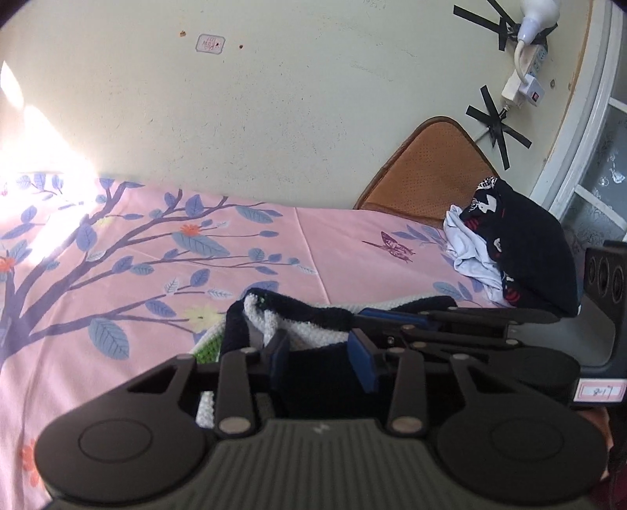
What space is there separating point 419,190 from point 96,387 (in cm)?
49.8

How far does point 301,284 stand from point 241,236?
0.322ft

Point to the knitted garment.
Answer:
(313, 314)

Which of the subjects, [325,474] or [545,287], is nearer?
[325,474]

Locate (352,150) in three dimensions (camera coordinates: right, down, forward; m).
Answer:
(0.048, -0.177, 0.407)

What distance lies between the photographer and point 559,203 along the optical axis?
1.757ft

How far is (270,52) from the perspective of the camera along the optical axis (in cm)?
28.5

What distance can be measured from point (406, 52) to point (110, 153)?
435mm

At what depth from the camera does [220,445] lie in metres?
0.05

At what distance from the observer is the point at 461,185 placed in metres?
0.48

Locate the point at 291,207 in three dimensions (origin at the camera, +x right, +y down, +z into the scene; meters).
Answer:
(-0.042, -0.091, 0.424)

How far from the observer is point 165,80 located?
0.873 ft

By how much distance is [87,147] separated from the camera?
10.82 inches

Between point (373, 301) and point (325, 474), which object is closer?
point (325, 474)

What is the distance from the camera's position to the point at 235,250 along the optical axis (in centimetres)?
29.7

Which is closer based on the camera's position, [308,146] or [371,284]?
[371,284]

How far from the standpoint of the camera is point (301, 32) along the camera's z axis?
0.909 ft

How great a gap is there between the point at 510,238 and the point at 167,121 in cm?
49.0
